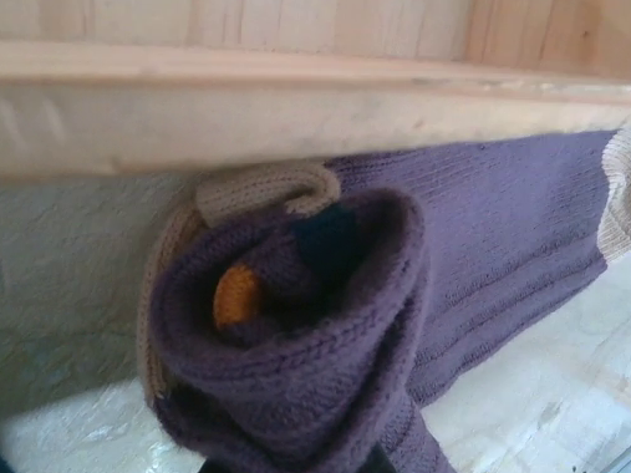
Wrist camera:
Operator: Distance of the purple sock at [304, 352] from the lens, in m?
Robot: 0.062 m.
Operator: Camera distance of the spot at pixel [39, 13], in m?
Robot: 0.063 m.
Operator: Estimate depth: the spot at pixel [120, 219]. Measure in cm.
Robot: 8.2 cm.
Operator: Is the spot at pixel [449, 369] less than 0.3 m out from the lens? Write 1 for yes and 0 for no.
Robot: 1
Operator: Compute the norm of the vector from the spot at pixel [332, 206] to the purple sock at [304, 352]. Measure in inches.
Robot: 1.1 in.
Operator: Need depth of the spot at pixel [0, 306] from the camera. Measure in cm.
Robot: 7.5 cm.
